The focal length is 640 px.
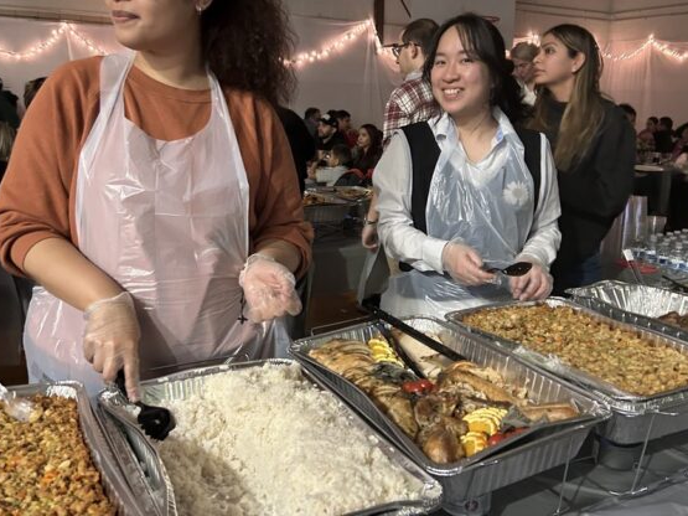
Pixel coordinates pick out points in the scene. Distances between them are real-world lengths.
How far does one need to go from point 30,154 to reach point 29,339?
40 cm

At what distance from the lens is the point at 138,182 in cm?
120

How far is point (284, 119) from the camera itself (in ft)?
10.4

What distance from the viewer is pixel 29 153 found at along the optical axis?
1202mm

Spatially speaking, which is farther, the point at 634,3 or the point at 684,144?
the point at 634,3

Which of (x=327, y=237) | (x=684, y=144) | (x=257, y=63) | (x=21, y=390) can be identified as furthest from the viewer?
(x=684, y=144)

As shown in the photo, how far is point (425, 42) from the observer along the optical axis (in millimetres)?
3211

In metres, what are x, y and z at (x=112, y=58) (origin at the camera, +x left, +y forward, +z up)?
(0.46, 1.30, 0.40)

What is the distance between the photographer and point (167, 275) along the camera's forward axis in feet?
4.12

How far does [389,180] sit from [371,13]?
364 inches

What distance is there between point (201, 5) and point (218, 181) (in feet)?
1.16

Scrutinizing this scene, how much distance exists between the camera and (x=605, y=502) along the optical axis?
1.05 meters

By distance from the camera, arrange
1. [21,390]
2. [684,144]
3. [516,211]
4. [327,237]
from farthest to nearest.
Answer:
[684,144], [327,237], [516,211], [21,390]

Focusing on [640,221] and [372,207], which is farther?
[640,221]

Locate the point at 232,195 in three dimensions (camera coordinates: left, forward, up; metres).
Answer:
(0.22, 1.30, 0.13)

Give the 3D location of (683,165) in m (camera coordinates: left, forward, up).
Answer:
(-1.61, 2.92, 0.44)

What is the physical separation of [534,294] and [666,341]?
36 centimetres

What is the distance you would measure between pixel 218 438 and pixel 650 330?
107 centimetres

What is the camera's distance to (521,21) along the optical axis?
11854 millimetres

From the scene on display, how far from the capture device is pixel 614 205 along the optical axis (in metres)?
2.46

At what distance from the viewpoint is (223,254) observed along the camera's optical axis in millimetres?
1303

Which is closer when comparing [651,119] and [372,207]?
[372,207]

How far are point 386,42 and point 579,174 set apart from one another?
8666mm
